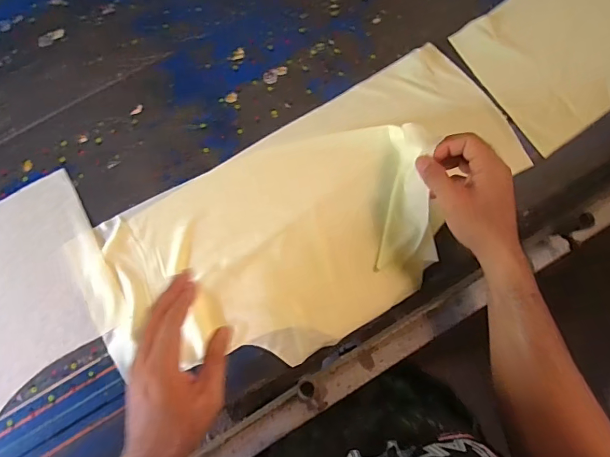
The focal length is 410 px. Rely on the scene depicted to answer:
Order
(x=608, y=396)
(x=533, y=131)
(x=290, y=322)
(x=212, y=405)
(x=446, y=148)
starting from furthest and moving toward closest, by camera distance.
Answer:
(x=608, y=396) → (x=533, y=131) → (x=290, y=322) → (x=446, y=148) → (x=212, y=405)

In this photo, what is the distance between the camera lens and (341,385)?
495 millimetres

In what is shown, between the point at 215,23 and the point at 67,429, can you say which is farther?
the point at 215,23

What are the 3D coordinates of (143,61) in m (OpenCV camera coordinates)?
(-0.216, -0.224, 0.552)

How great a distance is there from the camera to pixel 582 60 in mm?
554

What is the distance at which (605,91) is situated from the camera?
1.814 ft

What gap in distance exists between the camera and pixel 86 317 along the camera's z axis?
48.7 cm

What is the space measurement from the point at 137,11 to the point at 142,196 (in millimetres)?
265

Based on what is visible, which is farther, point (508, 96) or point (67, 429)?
point (508, 96)

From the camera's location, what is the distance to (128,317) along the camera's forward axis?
0.482m

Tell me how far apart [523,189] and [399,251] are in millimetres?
239

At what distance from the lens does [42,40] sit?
0.561 metres

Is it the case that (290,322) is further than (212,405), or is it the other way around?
(290,322)

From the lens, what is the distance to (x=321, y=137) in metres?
0.525

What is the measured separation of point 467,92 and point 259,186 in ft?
0.960

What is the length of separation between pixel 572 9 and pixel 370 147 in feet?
1.104

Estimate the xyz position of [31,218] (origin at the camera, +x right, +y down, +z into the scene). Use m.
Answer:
(-0.339, -0.012, 0.510)

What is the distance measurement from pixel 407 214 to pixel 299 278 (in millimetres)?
154

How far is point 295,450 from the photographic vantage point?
397 mm

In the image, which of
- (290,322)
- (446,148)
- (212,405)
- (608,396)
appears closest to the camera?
(212,405)

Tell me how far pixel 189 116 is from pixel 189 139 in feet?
0.102

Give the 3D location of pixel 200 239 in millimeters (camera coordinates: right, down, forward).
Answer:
(-127, 14, 506)

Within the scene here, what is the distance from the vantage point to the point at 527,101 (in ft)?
1.839
